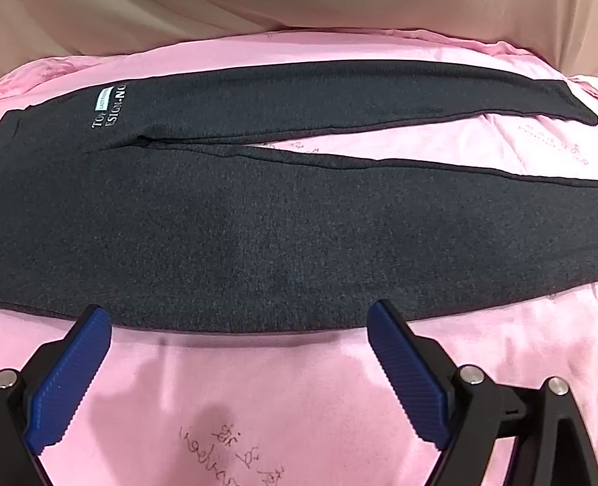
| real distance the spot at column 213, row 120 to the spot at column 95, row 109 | 16.4 centimeters |
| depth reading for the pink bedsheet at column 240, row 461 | 14.9 centimeters |
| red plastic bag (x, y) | can't see any red plastic bag |
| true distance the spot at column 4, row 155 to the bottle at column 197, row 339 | bottle not visible |
